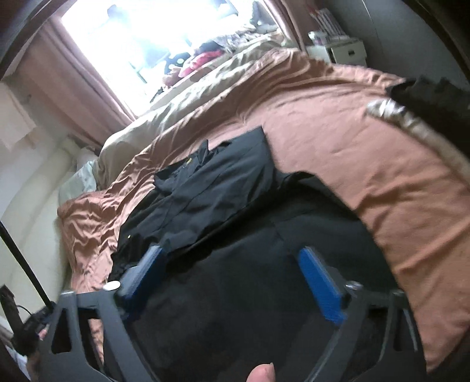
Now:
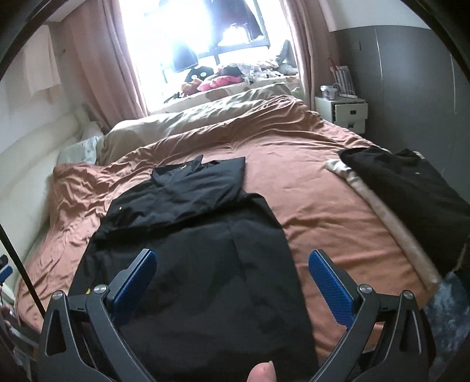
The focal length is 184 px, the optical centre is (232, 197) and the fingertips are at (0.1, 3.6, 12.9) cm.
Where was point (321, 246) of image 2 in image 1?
[414, 231]
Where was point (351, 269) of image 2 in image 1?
[451, 252]
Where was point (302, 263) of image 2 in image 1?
[398, 265]
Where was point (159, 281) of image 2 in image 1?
[201, 340]
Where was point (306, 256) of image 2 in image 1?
[400, 252]
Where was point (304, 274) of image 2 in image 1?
[405, 281]
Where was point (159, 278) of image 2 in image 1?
[199, 335]
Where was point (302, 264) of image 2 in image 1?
[399, 266]
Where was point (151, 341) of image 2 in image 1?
out of view
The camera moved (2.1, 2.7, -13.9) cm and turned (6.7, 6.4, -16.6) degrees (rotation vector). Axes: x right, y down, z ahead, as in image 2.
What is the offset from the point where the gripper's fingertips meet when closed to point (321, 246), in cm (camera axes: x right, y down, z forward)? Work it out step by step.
Same point in image 1: (414, 231)
Lens distortion: too large to triangulate
Estimated depth ≈ 27.4 cm
Right of the camera ≈ 15.0 cm
Down from the camera ≈ 8.3 cm
Offset = (right, down, depth) - fingertips = (15.0, 8.3, 27.4) - (0.1, 3.6, 12.9) = (14.9, 4.7, 14.5) cm
Between the fingers? no
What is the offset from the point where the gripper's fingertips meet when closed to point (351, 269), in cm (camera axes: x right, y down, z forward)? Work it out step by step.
Same point in image 1: (451, 252)
Lens distortion: too large to triangulate
Estimated depth ≈ 22.0 cm
Right of the camera ≈ 18.1 cm
Down from the camera ≈ 10.9 cm
Offset = (right, down, depth) - fingertips = (18.1, 10.9, 22.0) - (0.1, 3.6, 12.9) = (18.0, 7.3, 9.1) cm
Between the fingers? no
